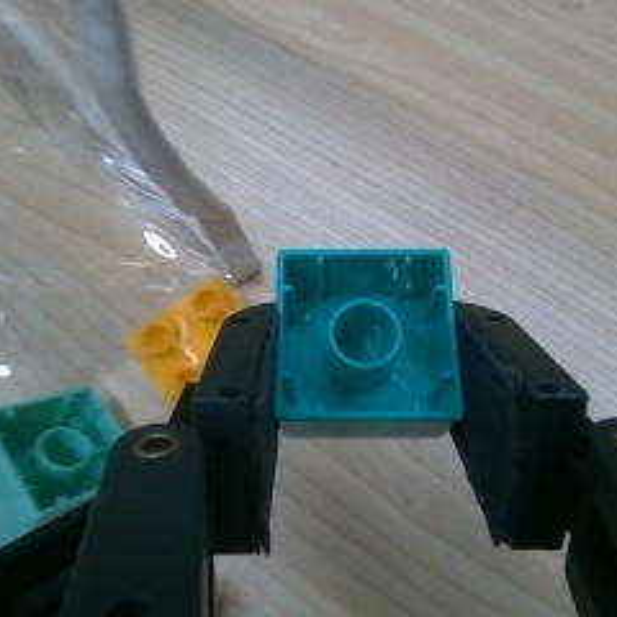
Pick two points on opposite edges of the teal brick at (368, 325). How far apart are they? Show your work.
Actual span ≈ 3.2 cm
Opposite edges: (368, 250), (368, 433)
Apparent span = 433 − 250 = 183 px
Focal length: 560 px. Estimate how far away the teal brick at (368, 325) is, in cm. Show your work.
Depth = focal length × actual span / apparent span = 560 × 3.2 / 183 = 9.8 cm
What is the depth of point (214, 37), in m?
0.225
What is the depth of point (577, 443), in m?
0.073
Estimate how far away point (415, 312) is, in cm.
10.4
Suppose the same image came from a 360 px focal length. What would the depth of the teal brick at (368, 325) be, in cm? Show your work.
Depth = focal length × actual span / apparent span = 360 × 3.2 / 183 = 6.3 cm
